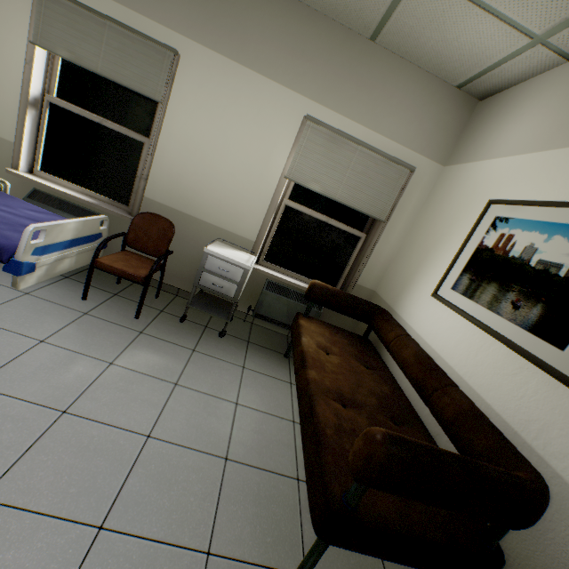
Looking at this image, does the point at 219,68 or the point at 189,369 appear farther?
the point at 219,68

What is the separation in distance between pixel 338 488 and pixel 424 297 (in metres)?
1.90

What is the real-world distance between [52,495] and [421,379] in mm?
2177

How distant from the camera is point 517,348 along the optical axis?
163cm

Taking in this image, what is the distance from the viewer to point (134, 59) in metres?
2.78

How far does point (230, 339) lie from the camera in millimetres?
3141

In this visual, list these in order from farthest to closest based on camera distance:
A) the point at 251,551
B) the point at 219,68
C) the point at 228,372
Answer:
the point at 219,68 → the point at 228,372 → the point at 251,551

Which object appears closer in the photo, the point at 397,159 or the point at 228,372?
the point at 228,372

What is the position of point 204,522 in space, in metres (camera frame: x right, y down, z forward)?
(-0.41, 1.21, 1.45)

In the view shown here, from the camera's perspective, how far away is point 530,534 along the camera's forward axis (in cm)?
129

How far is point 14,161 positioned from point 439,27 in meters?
4.26

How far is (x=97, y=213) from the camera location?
3.22m

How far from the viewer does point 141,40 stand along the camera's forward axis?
2.73 metres

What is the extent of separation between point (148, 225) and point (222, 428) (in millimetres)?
2183

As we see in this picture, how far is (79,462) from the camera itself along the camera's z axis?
1467mm

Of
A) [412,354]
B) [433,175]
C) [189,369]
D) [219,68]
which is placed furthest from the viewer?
[433,175]

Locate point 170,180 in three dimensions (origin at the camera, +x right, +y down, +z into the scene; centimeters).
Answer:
(-127, -116, 316)

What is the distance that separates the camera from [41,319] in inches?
89.4

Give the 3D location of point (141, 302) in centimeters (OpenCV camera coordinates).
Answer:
(-137, 18, 273)

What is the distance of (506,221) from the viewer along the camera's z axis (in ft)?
6.77

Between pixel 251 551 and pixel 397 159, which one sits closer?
pixel 251 551

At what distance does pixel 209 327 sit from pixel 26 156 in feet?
8.87

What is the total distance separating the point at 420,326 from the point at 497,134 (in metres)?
1.84
